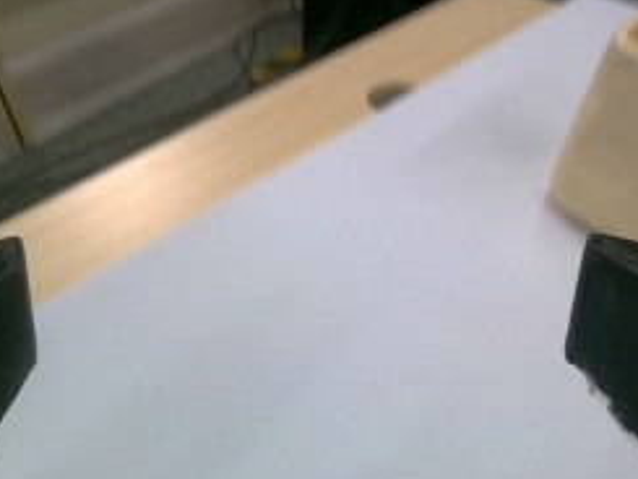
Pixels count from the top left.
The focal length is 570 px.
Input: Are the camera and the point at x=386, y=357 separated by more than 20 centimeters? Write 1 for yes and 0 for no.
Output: 1
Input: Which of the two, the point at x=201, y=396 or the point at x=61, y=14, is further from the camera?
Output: point at x=61, y=14
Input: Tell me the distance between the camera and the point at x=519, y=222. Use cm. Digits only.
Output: 35.5
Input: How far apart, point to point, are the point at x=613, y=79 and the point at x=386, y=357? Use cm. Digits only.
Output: 17.4
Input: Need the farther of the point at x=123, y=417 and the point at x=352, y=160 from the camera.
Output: point at x=352, y=160
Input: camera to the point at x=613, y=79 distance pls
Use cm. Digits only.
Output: 29.0
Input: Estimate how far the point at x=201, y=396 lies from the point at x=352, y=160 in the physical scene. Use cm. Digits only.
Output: 19.4
